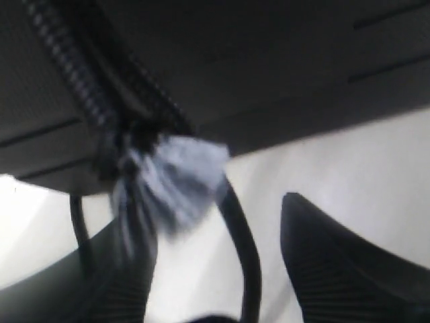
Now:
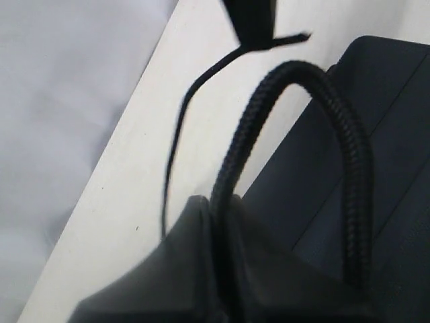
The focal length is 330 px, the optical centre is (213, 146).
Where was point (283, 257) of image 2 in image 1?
on the gripper
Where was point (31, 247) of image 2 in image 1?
out of view
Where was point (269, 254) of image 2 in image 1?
on the gripper
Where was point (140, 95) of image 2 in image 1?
out of view
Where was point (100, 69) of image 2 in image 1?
out of view
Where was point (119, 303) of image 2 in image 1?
on the gripper
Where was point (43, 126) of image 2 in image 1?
out of view
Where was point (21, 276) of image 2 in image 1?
out of view
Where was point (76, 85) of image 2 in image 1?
out of view
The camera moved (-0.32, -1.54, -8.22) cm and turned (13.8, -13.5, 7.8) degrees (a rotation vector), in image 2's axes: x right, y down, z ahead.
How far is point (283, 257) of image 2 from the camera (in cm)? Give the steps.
Same point in image 1: it moves with the camera, so can't triangulate
Depth by eye ≈ 7.4 cm
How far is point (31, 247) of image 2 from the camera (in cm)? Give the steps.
Same point in image 1: out of view, so can't triangulate
Depth by eye ≈ 45.5 cm
